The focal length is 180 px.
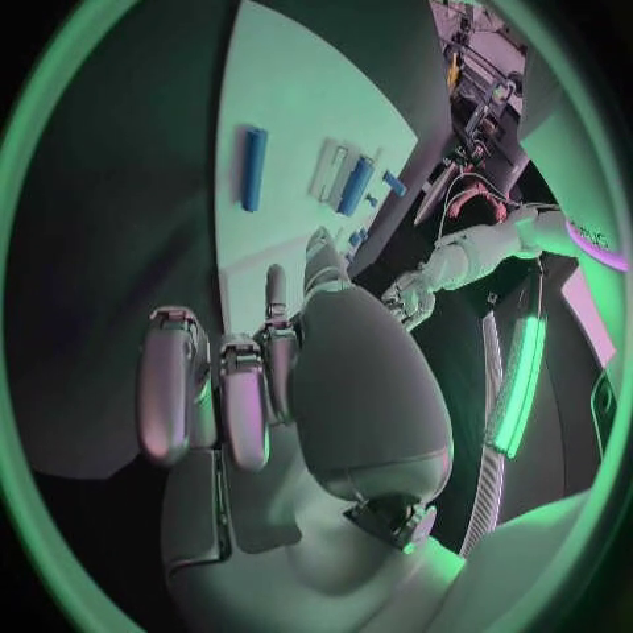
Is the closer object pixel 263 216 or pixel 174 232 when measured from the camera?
pixel 174 232

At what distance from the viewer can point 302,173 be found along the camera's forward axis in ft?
0.51

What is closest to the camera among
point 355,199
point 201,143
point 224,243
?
point 201,143

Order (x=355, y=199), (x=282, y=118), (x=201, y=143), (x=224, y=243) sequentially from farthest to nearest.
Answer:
1. (x=355, y=199)
2. (x=224, y=243)
3. (x=282, y=118)
4. (x=201, y=143)

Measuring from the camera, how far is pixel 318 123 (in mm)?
123

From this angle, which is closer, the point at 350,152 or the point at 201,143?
the point at 201,143

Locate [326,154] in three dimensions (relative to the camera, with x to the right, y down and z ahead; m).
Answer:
(0.015, -0.132, 0.155)

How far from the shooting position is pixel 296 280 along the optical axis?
299mm

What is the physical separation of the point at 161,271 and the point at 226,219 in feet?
0.21

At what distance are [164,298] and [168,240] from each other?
0.153 ft

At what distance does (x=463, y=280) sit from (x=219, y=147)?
50.9 cm

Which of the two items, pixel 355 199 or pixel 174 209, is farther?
pixel 355 199

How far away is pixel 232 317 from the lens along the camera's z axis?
0.22 m

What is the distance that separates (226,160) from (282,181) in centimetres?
6.1

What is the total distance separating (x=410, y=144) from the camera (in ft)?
0.85

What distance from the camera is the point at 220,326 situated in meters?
0.22

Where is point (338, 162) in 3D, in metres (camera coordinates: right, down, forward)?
(0.027, -0.127, 0.158)

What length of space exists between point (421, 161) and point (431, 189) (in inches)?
52.11

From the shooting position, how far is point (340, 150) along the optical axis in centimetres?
14.7

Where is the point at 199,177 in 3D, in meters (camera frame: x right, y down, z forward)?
(-0.077, -0.075, 0.093)

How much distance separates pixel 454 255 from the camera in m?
0.34

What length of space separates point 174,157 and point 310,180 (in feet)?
0.44

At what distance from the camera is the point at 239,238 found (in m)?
0.15
